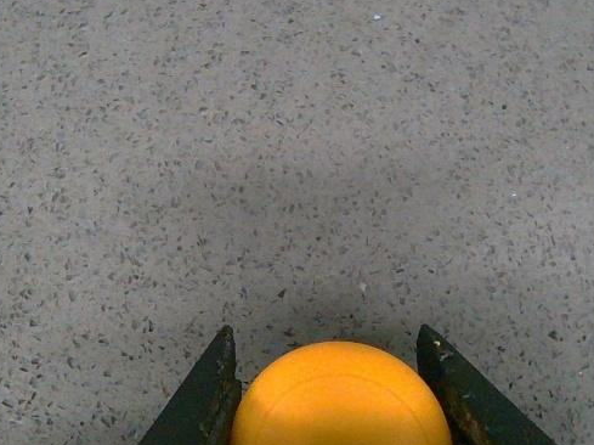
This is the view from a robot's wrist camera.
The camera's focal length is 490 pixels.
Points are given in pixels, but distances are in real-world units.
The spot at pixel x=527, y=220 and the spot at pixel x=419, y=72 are 0.072 m apart.
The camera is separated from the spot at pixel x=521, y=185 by 0.183 m.
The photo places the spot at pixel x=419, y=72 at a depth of 0.199 m.
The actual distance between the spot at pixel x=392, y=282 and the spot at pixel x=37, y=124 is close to 0.137 m.
